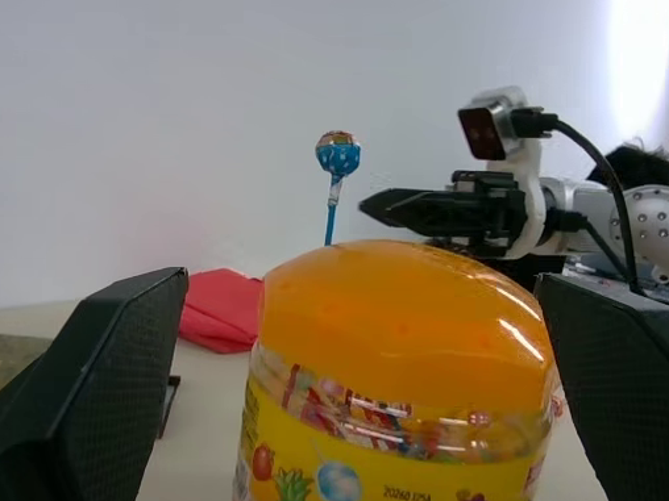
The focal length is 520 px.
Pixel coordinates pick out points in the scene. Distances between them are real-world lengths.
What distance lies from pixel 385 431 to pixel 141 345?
0.09 m

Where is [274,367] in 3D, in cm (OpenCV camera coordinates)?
(-1.9, 3.6, 16.0)

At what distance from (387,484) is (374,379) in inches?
1.16

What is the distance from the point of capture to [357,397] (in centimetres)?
14.4

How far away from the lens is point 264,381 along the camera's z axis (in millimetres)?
163

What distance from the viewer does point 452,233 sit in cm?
31.1

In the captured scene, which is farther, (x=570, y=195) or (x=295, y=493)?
(x=570, y=195)

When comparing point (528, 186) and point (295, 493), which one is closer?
point (295, 493)

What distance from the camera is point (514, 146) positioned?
33.9 cm

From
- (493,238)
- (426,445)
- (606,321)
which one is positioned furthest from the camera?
(493,238)

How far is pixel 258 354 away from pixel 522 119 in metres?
0.25

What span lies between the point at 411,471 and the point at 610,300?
0.280ft

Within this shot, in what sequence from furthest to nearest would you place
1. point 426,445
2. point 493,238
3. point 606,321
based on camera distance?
point 493,238 → point 426,445 → point 606,321

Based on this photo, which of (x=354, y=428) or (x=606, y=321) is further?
(x=354, y=428)

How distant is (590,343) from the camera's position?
0.272 ft

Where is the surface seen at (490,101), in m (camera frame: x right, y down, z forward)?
(0.101, -0.096, 0.337)

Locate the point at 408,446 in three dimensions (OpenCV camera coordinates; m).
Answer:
(0.020, 0.053, 0.140)

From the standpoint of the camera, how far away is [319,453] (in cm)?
14.6

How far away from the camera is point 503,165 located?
34.4cm

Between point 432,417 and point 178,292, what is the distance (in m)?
0.08

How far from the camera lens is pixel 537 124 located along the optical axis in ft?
1.08

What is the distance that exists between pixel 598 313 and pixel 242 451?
129 millimetres

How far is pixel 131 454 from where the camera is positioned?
7.3 centimetres
